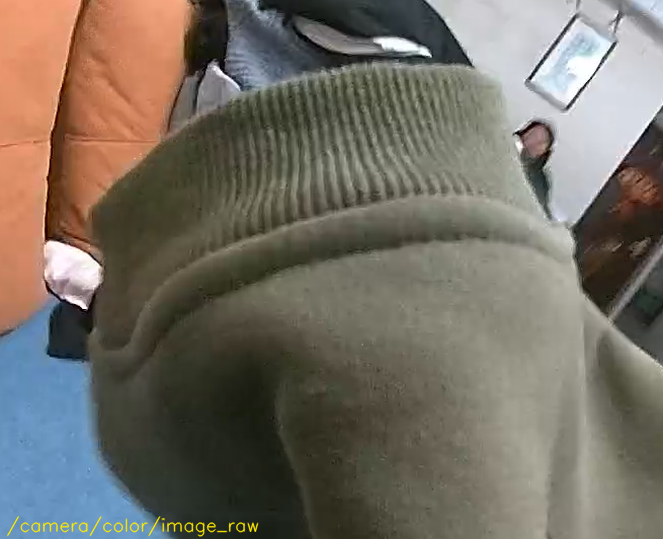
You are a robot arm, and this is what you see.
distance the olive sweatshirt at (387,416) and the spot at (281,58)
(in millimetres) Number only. 801
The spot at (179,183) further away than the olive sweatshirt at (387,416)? yes
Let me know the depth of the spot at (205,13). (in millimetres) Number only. 843
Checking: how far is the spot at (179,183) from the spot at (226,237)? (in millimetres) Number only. 17
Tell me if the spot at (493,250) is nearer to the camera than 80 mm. no
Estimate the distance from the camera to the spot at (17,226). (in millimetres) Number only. 551
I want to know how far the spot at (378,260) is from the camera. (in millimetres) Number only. 97
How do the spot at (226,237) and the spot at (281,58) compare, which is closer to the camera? spot at (226,237)
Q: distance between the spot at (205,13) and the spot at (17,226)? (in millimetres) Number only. 449
